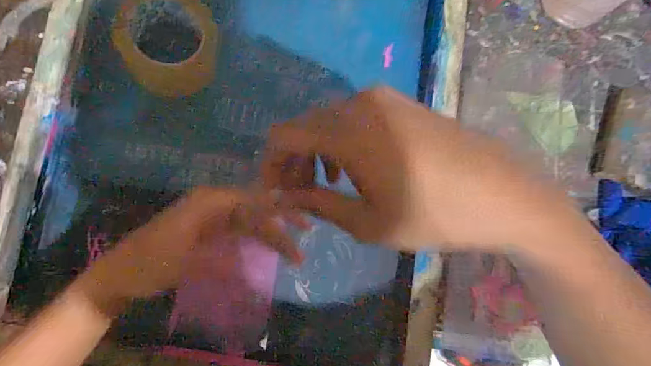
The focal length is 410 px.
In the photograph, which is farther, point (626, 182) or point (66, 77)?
point (626, 182)

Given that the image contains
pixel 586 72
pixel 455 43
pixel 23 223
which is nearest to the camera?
pixel 23 223

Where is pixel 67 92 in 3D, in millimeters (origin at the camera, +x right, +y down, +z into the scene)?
(-275, -96, 413)

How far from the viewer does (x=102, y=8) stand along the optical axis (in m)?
0.44

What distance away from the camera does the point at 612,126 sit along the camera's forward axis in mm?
559

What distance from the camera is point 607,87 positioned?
1.907 feet

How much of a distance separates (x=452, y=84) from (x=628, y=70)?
0.25 meters

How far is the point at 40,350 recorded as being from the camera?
0.31m

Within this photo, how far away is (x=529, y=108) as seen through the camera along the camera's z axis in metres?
0.54

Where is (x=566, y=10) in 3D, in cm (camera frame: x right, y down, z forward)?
(29.8, -21.5, 59.0)

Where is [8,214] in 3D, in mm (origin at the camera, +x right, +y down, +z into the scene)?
(-313, 31, 367)

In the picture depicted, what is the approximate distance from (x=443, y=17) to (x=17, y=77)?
1.619 ft

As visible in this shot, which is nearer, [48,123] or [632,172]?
[48,123]

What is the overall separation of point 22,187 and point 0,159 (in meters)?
0.06

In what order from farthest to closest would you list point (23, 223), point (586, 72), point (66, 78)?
1. point (586, 72)
2. point (66, 78)
3. point (23, 223)

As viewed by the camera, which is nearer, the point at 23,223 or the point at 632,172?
the point at 23,223

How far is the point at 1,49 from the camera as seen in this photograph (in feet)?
1.41

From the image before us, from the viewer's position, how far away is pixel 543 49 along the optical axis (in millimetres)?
574

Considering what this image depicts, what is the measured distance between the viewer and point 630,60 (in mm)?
590

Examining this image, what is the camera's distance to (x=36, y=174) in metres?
0.38

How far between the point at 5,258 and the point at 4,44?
24.7cm

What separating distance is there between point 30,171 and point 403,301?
40.8 cm

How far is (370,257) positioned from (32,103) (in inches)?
15.43
